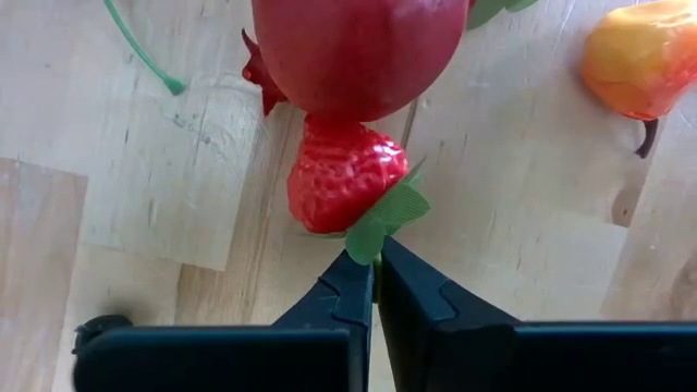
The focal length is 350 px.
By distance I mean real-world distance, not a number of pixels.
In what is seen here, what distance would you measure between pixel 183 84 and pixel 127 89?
0.051 feet

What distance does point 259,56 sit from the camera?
10.3cm

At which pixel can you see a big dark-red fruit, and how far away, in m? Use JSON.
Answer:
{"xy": [354, 49], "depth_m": 0.067}

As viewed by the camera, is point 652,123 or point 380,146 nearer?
point 380,146

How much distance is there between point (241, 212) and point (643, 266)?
141 millimetres

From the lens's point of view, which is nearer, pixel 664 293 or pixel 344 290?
pixel 344 290

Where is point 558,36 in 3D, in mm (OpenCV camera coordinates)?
(67, -50, 111)

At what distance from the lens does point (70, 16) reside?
0.096m

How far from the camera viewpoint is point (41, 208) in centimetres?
10.2

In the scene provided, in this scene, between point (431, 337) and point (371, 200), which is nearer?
point (431, 337)

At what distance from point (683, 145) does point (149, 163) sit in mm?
175

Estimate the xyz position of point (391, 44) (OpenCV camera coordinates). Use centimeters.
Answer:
(0.9, -2.8, 6.6)

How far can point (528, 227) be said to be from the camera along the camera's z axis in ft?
0.391

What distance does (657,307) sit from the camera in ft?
0.424

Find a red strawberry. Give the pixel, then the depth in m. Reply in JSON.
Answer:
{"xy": [340, 179], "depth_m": 0.087}

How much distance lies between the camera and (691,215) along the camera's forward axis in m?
0.125

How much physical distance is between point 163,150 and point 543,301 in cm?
13.4

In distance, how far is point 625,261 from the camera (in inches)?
4.93

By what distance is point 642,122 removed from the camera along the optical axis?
11.9cm
